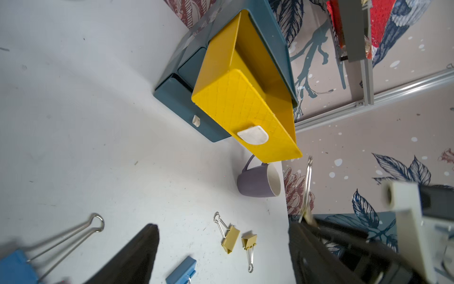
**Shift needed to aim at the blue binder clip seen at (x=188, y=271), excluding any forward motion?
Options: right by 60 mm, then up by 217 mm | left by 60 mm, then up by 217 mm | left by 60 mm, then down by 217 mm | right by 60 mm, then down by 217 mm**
left by 60 mm, then down by 217 mm

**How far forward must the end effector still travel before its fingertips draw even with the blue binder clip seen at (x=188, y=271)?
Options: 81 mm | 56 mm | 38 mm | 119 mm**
81 mm

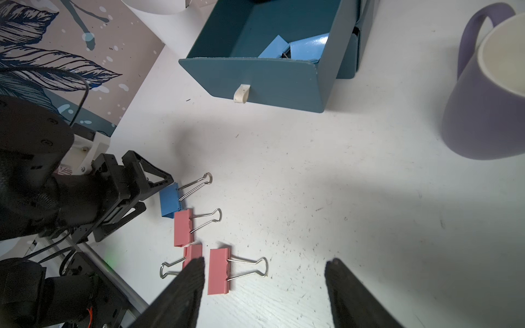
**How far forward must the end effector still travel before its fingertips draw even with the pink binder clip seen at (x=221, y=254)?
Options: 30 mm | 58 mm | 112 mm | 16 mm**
112 mm

